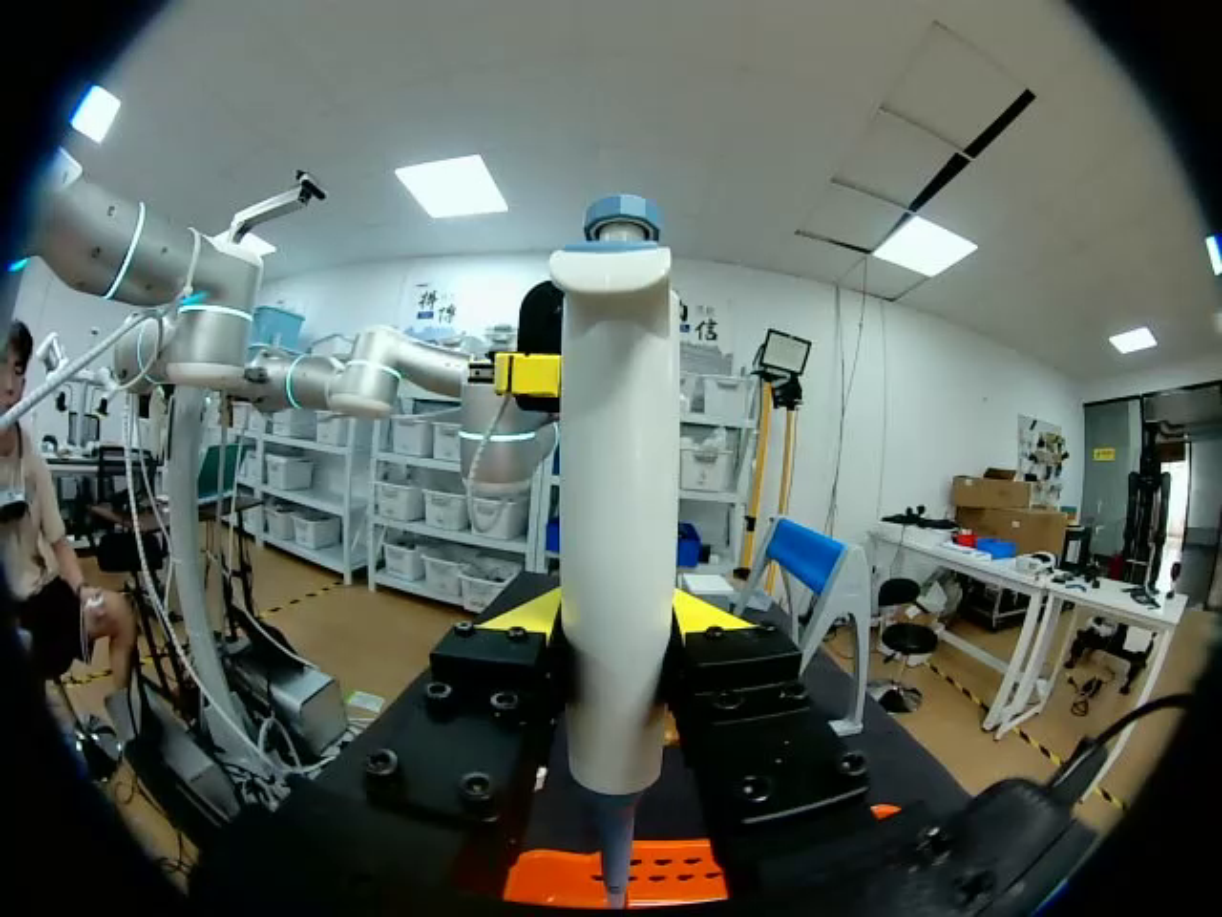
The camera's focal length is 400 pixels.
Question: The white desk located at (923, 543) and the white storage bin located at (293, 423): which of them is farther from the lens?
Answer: The white storage bin.

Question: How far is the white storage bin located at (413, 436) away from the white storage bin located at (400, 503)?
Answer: 43.5 centimeters.

